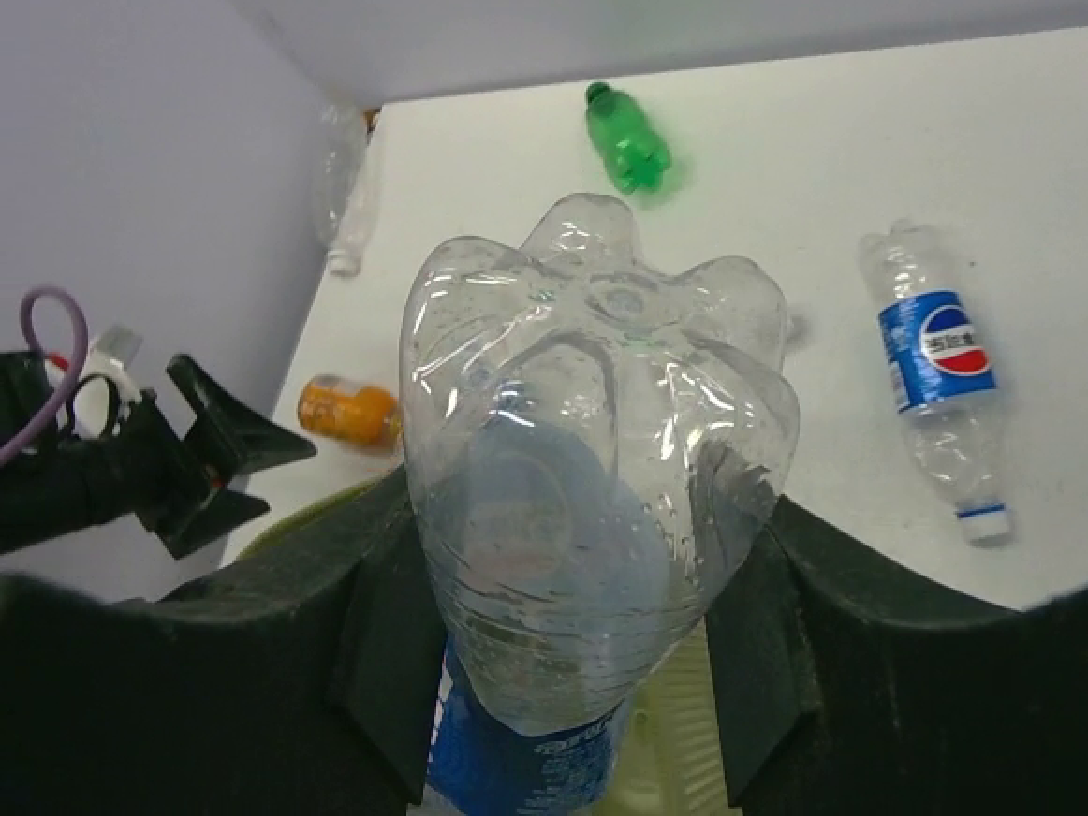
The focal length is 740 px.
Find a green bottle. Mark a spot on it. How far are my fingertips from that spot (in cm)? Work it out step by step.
Where the fingertips would meet: pixel (580, 457), depth ≈ 14.9 cm
Green bottle: pixel (630, 146), depth ≈ 66.5 cm
Forward = object depth - fingertip depth = 66.5 - 14.9 = 51.6 cm
Right of the fingertips ≈ 3.4 cm
Down from the fingertips ≈ -21.5 cm
Distance = √(forward² + right² + down²) = √(51.6² + 3.4² + (-21.5)²) = 56.0 cm
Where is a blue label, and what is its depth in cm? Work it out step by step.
Pixel: (939, 362)
Edge pixels: (921, 296), (946, 398)
Apparent span = √((946 - 921)² + (398 - 296)²) = 105 px
True span ≈ 7.4 cm
Distance = focal length × true span / apparent span = 740 × 7.4 / 105 = 52.2 cm
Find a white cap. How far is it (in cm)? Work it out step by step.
Pixel: (984, 526)
Edge pixels: (963, 532), (1010, 521)
Apparent span = √((1010 - 963)² + (532 - 521)²) = 48 px
True span ≈ 3.0 cm
Distance = focal length × true span / apparent span = 740 × 3.0 / 48 = 46.2 cm
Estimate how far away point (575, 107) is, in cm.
80.3
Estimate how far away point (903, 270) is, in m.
0.551
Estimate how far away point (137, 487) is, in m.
0.487
